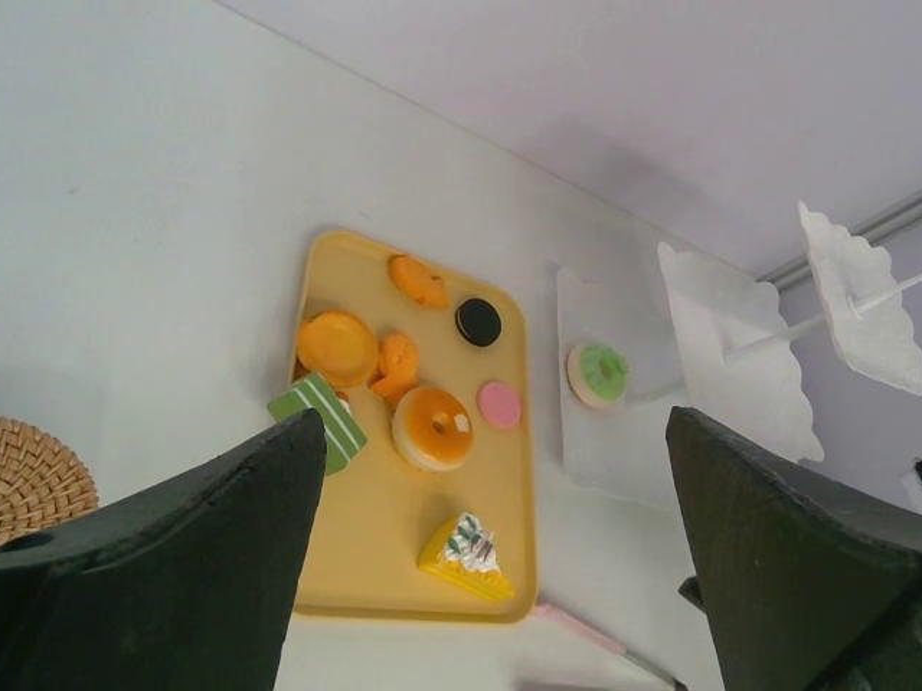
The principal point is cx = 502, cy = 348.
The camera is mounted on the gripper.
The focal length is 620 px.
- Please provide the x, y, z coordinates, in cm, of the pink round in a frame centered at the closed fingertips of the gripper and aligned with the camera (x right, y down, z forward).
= -0.3, 3.2, 41.4
